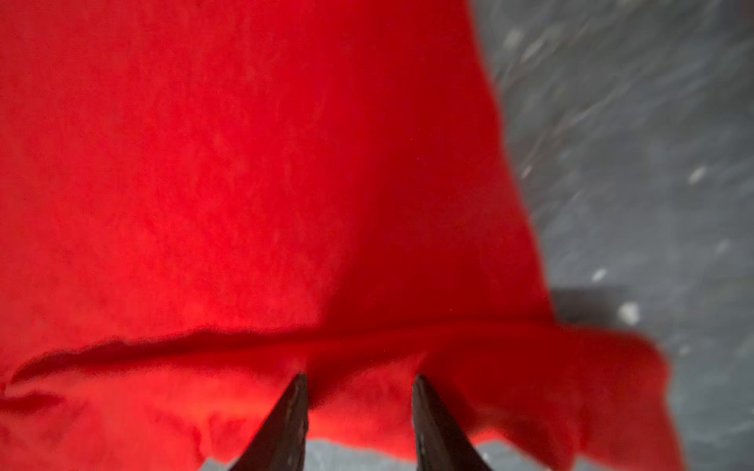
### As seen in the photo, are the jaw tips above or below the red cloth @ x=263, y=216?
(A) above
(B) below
B

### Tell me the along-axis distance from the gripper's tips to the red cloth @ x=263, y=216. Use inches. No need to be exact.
1 inch

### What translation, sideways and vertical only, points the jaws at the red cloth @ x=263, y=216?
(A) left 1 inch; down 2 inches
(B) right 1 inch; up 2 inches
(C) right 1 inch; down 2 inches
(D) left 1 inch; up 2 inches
D

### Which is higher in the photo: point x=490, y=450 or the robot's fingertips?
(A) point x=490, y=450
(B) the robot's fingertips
B

